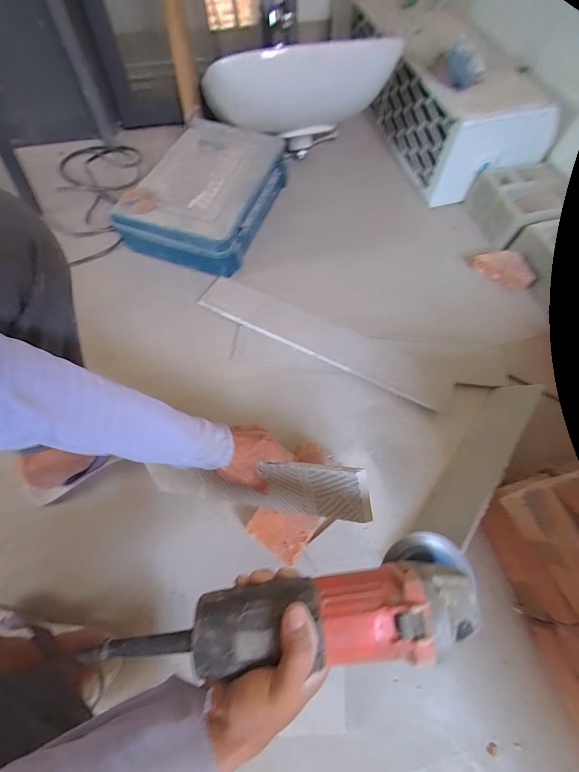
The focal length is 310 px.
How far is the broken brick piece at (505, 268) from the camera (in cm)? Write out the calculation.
Opposite edges: (476, 254), (530, 286)
Actual size ~ 15.8 cm
Size in pixels = sqrt((530 - 476)**2 + (286 - 254)**2) = 63 px
Depth = focal length * actual size / size in pixels = 310 * 15.8 / 63 = 77.7 cm
